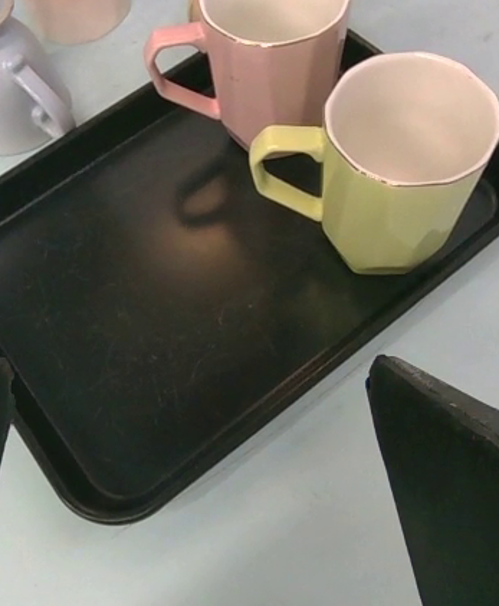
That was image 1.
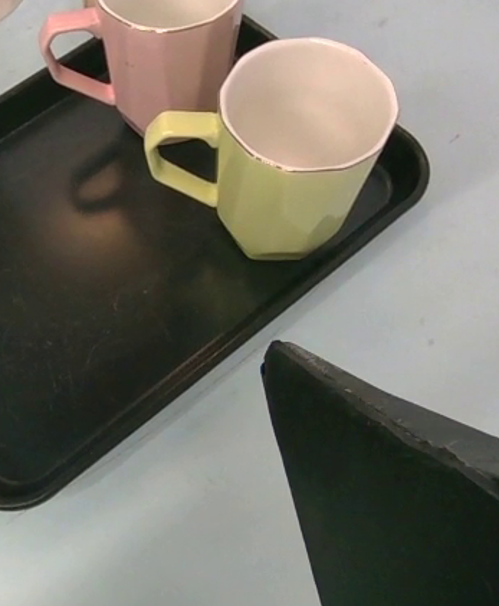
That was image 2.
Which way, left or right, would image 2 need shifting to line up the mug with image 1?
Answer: right
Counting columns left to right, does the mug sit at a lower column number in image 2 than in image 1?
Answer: yes
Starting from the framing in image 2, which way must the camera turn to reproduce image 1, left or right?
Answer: left
